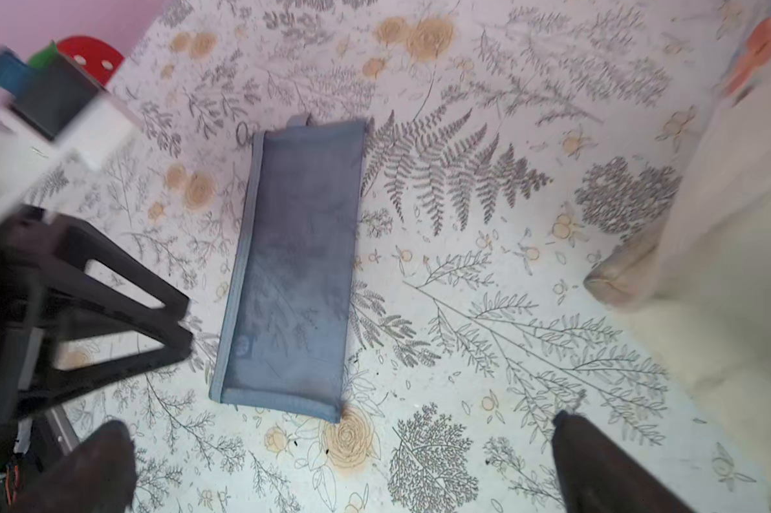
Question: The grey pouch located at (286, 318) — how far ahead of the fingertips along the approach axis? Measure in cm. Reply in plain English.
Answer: The grey pouch located at (286, 318) lies ahead of the gripper tips, along the gripper axis, by 21.5 centimeters.

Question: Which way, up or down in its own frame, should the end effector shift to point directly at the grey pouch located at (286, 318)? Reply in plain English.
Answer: In the gripper's own frame, pointing straight at the grey pouch located at (286, 318) requires the gripper to move down.

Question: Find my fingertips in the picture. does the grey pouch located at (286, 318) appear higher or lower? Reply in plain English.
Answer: The grey pouch located at (286, 318) is higher in the picture.

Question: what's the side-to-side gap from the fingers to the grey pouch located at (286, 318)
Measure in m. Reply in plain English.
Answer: I need to move sideways to line up with the grey pouch located at (286, 318), and the move is 0.048 meters to the left.

